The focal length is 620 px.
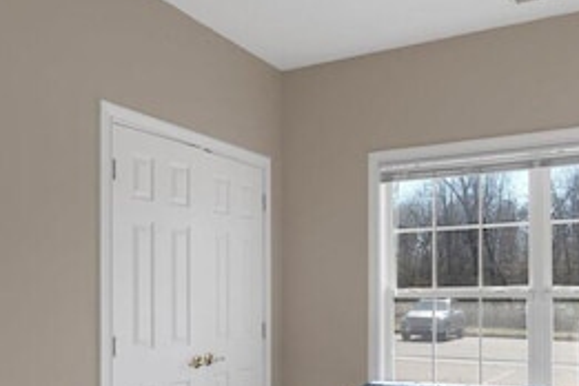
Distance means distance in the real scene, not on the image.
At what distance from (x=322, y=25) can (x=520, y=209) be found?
1.56 metres

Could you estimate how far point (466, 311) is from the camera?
3603 mm

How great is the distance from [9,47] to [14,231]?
0.74 m

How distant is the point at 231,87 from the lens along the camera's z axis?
3.93m

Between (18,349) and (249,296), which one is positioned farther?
(249,296)

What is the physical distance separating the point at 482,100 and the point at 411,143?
1.58ft

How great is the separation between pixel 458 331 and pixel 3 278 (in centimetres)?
249

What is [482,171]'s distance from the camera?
3.67m

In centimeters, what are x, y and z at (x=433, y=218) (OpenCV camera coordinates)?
(91, 18, 383)

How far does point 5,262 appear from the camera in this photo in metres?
2.50

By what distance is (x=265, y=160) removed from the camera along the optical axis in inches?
164

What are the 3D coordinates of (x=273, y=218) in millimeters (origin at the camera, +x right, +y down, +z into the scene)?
(-99, 194, 4211)

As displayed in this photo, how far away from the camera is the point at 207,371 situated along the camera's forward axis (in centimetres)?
349

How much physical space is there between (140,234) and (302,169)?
4.70ft

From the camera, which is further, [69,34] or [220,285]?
[220,285]

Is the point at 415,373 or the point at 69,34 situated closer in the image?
the point at 69,34

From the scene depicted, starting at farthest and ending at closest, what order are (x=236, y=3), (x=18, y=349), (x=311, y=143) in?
1. (x=311, y=143)
2. (x=236, y=3)
3. (x=18, y=349)

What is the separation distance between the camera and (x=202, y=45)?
3.72m

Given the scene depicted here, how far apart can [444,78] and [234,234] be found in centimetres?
159

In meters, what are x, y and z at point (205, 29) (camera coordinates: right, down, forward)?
(-0.47, -0.90, 3.76)

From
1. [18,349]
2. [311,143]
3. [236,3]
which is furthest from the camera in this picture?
[311,143]

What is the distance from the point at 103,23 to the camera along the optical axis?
3091 mm

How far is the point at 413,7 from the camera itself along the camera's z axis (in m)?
3.50
